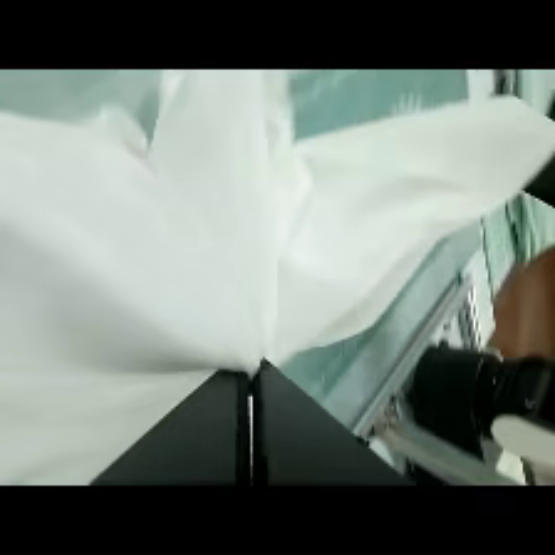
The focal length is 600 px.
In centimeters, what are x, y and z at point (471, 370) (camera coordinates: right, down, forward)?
(22.8, 8.9, 63.5)

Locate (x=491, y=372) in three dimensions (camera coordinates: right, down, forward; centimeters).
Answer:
(24.9, 9.2, 63.6)

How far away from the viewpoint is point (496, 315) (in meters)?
0.894

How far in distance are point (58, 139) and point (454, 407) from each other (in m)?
0.493

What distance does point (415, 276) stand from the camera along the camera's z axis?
702 mm

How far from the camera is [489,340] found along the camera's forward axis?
876 mm

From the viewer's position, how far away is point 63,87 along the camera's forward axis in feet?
1.093

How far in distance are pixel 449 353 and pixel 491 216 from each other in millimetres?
291

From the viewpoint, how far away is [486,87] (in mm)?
809

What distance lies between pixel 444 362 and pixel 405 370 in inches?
1.75

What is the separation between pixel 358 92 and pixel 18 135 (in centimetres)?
35.1

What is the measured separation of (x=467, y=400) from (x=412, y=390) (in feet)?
0.226

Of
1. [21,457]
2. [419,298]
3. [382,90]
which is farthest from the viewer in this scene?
[419,298]

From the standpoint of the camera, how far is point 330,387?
1.915 feet

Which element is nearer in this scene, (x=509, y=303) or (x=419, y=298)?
(x=419, y=298)

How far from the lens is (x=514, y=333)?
93.6 centimetres

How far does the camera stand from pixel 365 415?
634 mm

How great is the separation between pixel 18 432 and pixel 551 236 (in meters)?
1.015

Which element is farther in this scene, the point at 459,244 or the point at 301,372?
the point at 459,244

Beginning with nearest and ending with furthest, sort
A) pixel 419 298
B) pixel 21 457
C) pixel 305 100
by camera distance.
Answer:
pixel 21 457 → pixel 305 100 → pixel 419 298

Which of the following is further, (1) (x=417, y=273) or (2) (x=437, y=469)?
(1) (x=417, y=273)

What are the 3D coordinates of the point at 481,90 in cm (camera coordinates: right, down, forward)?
(29.9, -26.4, 79.6)

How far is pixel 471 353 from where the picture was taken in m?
0.664
